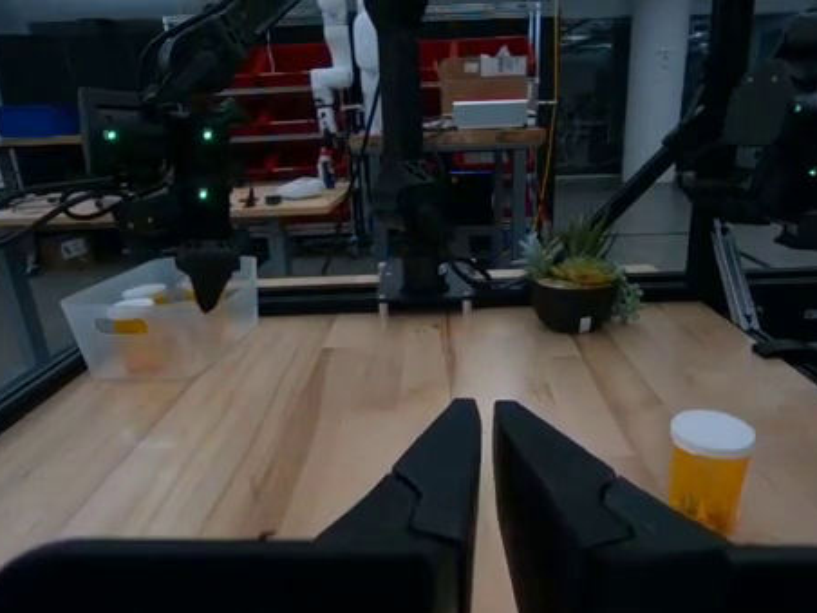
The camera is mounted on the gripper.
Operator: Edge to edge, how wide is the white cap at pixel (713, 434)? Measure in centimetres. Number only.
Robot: 4.6
